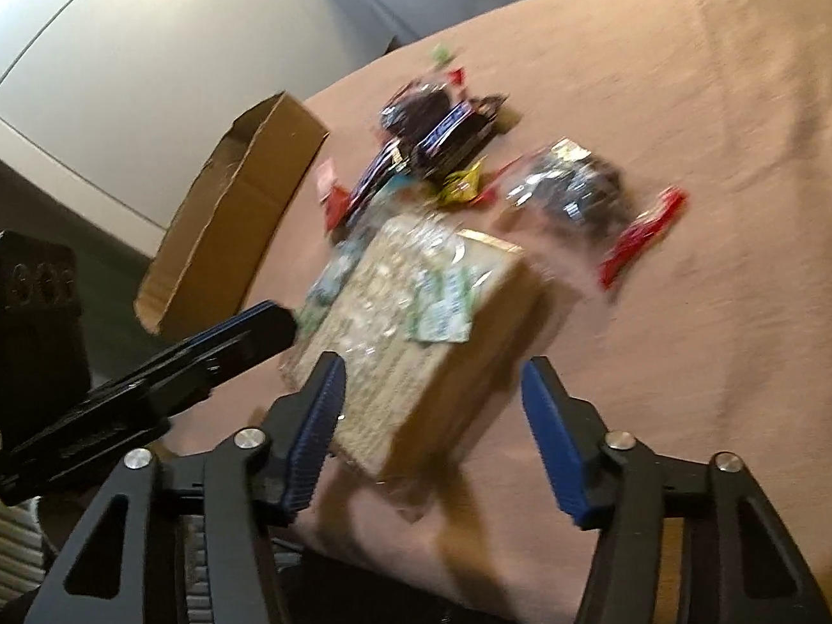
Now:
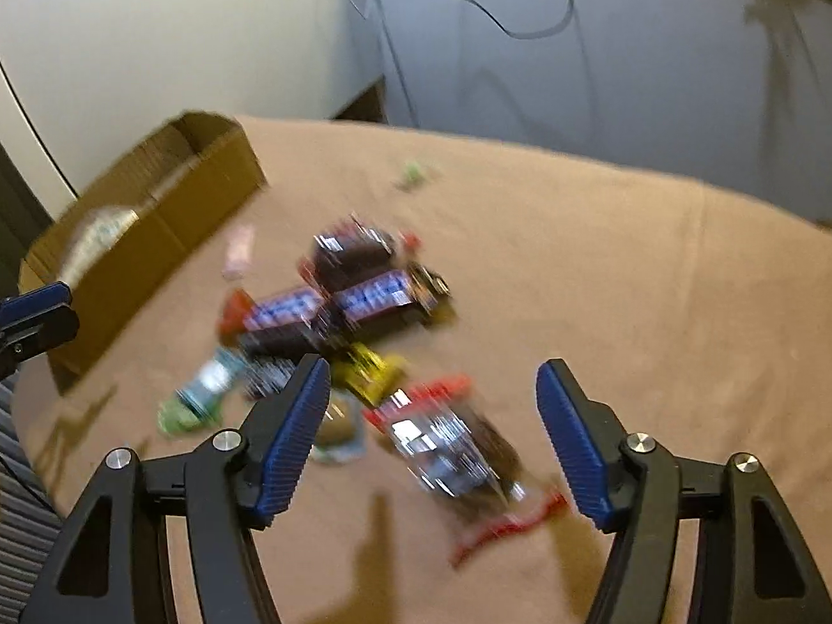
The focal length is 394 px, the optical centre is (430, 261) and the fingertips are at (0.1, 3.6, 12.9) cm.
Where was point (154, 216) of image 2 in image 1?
[237, 183]
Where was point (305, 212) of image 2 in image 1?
[369, 126]
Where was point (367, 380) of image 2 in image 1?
[464, 186]
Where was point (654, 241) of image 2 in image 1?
[655, 1]
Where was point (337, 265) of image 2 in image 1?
[405, 122]
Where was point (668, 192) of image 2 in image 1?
out of view
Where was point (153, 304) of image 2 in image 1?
[267, 259]
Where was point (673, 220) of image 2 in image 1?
out of view
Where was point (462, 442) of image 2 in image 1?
[574, 173]
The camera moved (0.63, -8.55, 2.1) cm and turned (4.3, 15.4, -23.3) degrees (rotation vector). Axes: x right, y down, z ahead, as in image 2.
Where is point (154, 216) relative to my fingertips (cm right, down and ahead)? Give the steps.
Match in image 1: (237, 183)
Lens distortion: too large to triangulate
Depth by eye ≈ 24.1 cm
Right of the camera ≈ -20.7 cm
Down from the camera ≈ -3.4 cm
Offset = (right, down, depth) - fingertips = (-20.7, -3.4, 24.1) - (0.1, 3.6, 12.9) = (-20.8, -7.0, 11.2) cm
Is that point where the fingertips would close? no
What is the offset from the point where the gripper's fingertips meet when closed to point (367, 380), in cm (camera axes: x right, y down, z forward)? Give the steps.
Match in image 1: (464, 186)
Lens distortion: small
With the camera's turn undone = (464, 186) rotated by (-4.3, -15.4, 23.3) degrees = (381, 213)
Disparity in y = 213 - 380 = -167 px
Pixels from centre = 213 - 261 = -48 px
Depth = (focal length * move down - pixels from centre * move ahead) / disparity = (394 * (-8.55) - (-48) * 2.1) / (-167) = (-3368.7 - (-100.8)) / (-167) = -3267.9 / (-167) = 19.6 cm
Right of the camera ≈ -3.2 cm
Down from the camera ≈ 6.2 cm
Offset = (right, down, depth) - fingertips = (-3.2, 6.2, 19.6) - (0.1, 3.6, 12.9) = (-3.3, 2.6, 6.7) cm
Is that point where the fingertips would close? no
